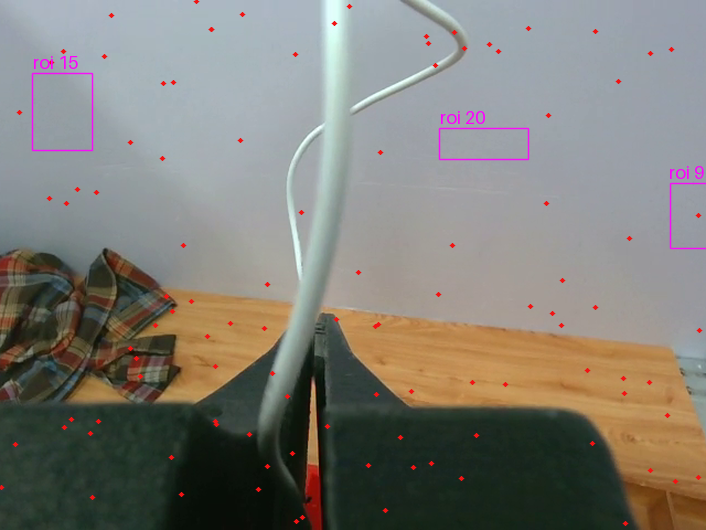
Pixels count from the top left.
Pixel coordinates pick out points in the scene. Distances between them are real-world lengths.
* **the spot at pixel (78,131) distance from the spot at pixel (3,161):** 16.5 cm
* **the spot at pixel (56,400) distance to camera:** 62.4 cm
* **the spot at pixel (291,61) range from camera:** 50.2 cm
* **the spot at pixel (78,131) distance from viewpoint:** 61.5 cm
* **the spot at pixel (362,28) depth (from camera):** 46.6 cm
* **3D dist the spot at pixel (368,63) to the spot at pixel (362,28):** 3.5 cm
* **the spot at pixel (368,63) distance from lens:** 48.9 cm
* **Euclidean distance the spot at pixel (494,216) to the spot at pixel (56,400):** 62.3 cm
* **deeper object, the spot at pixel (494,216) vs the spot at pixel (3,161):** The spot at pixel (3,161)
